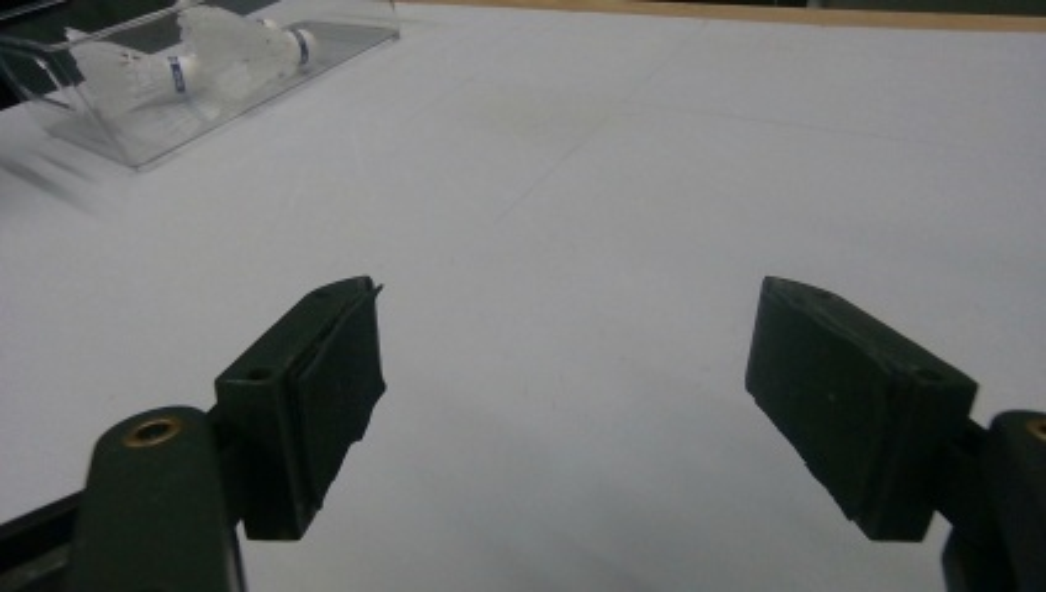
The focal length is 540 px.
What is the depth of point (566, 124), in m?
0.31
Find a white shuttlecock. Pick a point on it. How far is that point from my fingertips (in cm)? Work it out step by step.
Where the fingertips would meet: pixel (564, 326), depth ~ 11.2 cm
White shuttlecock: pixel (131, 80), depth ~ 32.7 cm
Ahead = object depth - fingertip depth = 32.7 - 11.2 = 21.5 cm
Right of the fingertips ~ -24.8 cm
Down from the fingertips ~ -13.9 cm
Distance = sqrt(ahead**2 + right**2 + down**2) = sqrt(21.5**2 + (-24.8)**2 + (-13.9)**2) = 35.6 cm
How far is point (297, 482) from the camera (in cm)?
7.1
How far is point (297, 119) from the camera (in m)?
0.36
